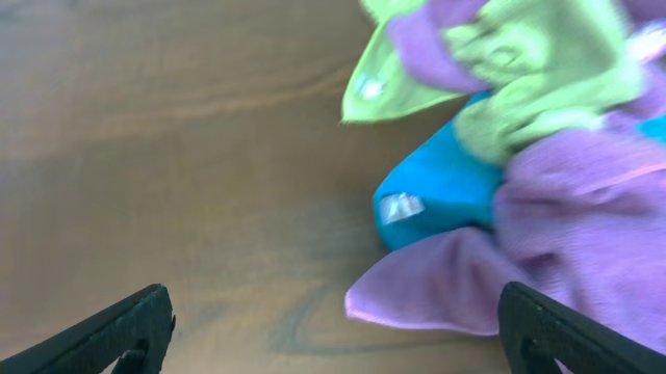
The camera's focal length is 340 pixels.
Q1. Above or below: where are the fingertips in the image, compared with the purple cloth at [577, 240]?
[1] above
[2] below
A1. 2

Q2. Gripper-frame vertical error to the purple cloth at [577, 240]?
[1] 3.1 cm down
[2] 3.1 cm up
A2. 1

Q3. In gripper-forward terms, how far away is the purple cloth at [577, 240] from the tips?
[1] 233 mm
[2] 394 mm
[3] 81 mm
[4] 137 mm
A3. 3

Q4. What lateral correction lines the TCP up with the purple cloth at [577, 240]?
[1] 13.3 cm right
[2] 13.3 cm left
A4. 1

